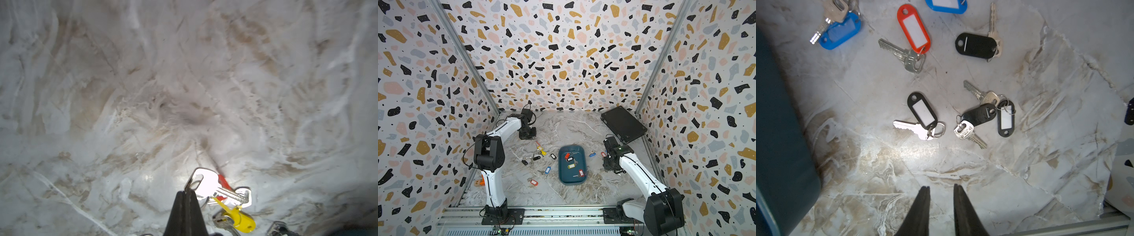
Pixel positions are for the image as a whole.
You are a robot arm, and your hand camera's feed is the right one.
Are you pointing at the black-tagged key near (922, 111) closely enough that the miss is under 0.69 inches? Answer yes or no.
no
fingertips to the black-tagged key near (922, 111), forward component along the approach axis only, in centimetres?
8.6
